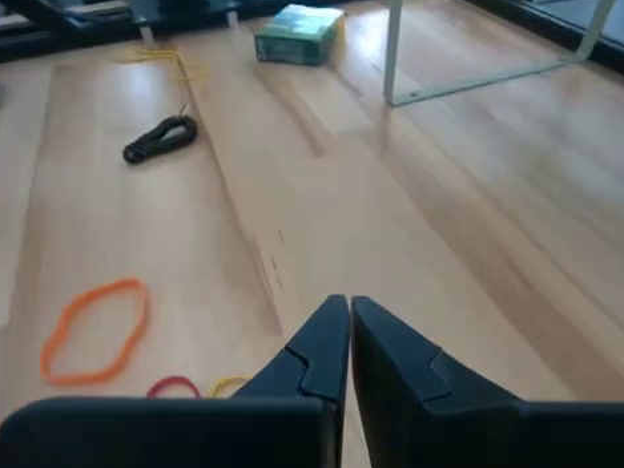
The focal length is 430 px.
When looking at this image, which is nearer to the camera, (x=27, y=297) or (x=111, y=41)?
(x=27, y=297)

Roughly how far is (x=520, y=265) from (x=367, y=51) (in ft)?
1.066

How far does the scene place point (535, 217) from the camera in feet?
0.908

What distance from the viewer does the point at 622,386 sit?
0.194 meters

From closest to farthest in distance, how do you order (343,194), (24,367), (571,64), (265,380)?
(265,380) → (24,367) → (343,194) → (571,64)

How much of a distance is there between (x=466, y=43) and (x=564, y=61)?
0.341ft

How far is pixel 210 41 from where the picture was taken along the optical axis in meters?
0.521

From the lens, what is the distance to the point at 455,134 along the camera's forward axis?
35.0cm

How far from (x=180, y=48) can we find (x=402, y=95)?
0.915 feet

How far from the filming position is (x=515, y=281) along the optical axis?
0.788 ft

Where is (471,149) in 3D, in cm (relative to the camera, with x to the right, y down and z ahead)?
(12.4, -6.5, 33.4)

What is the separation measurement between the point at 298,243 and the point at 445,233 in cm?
9.2

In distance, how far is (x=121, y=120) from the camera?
394 millimetres

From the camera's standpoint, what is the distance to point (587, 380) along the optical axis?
197 millimetres

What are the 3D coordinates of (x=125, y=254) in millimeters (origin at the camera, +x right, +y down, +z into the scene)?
(-117, 13, 270)

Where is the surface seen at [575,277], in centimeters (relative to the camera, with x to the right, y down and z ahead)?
(14.8, 2.4, 24.1)

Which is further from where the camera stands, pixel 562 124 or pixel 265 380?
pixel 562 124

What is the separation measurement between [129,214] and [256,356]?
0.149 metres

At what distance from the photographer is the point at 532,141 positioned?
13.34 inches

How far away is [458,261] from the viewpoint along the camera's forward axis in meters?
0.254

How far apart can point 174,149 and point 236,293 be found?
16.4 cm

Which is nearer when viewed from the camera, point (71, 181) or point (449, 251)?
point (449, 251)

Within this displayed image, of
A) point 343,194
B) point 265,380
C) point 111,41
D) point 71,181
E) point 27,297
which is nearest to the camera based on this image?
point 265,380
